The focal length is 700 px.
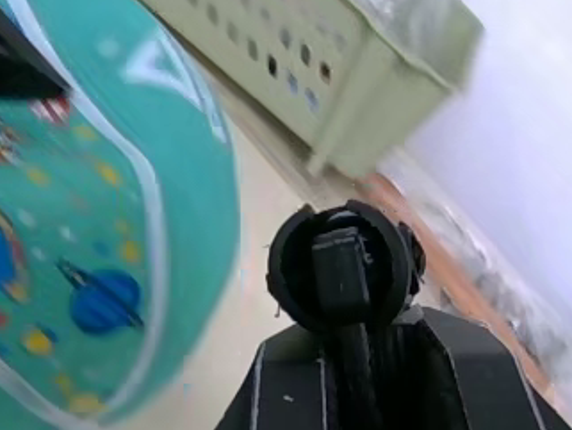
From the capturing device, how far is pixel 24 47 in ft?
0.585

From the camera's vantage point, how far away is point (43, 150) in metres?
0.183

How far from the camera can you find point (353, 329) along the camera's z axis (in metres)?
0.082

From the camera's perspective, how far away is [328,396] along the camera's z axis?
0.238 feet

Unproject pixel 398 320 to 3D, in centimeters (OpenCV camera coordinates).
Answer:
(1.4, 1.3, 8.7)

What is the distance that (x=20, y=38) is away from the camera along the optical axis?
17.9cm

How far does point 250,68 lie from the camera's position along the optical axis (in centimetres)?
50.8

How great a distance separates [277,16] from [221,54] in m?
0.049

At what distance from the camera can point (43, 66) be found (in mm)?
181

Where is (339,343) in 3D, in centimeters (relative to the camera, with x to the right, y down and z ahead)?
(0.6, 1.5, 8.2)

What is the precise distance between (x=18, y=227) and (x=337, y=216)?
0.378 feet

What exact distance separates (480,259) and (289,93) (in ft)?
0.911

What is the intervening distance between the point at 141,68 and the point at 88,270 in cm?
6.6

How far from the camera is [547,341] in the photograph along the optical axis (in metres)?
0.659

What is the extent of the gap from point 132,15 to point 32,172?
6.7 cm

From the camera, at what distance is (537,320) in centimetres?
67.8

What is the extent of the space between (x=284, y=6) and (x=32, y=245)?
0.346 meters

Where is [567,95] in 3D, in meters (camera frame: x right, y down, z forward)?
(0.277, -0.116, 0.694)
